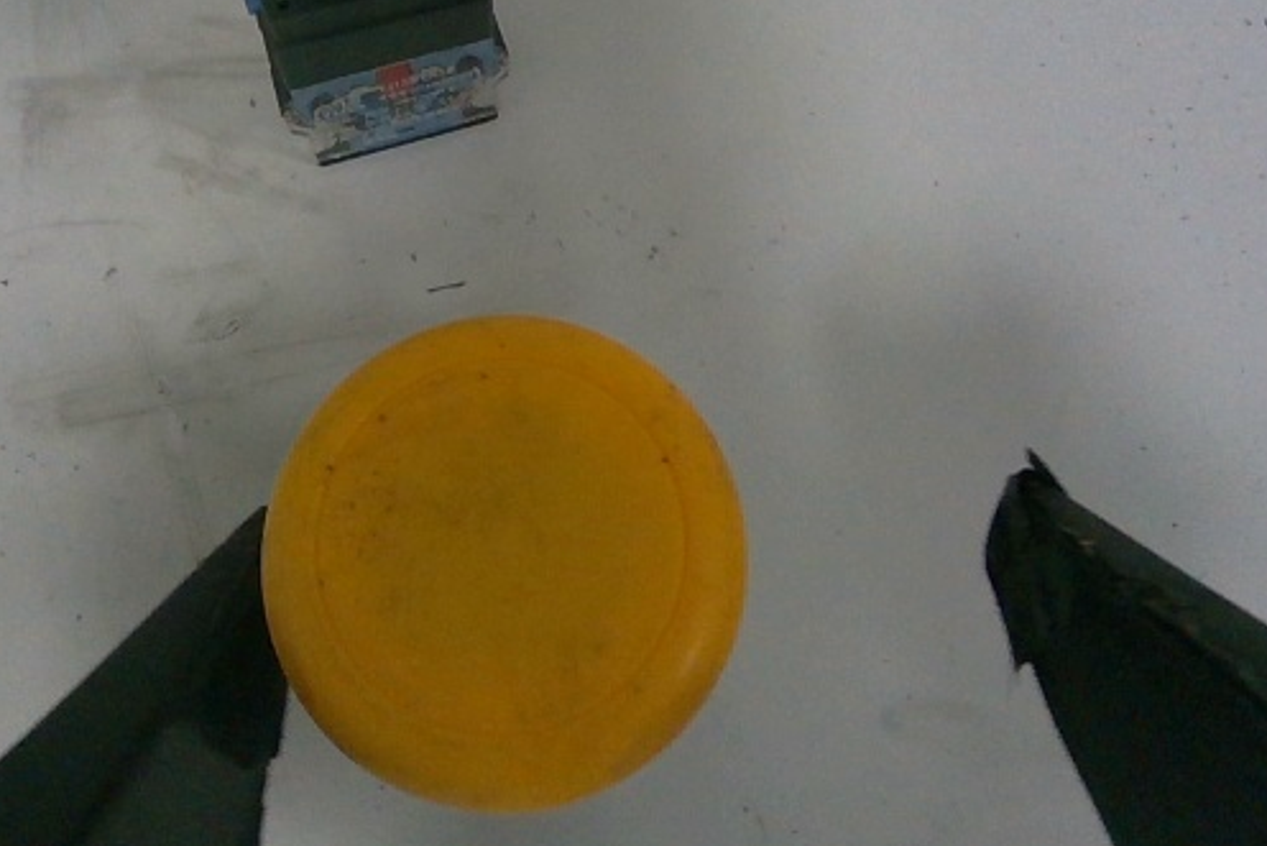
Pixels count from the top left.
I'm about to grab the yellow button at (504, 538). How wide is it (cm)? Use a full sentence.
The yellow button at (504, 538) measures 3.7 cm across.
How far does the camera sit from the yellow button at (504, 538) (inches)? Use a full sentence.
From the viewpoint of this photo, the yellow button at (504, 538) is 3.1 in away.
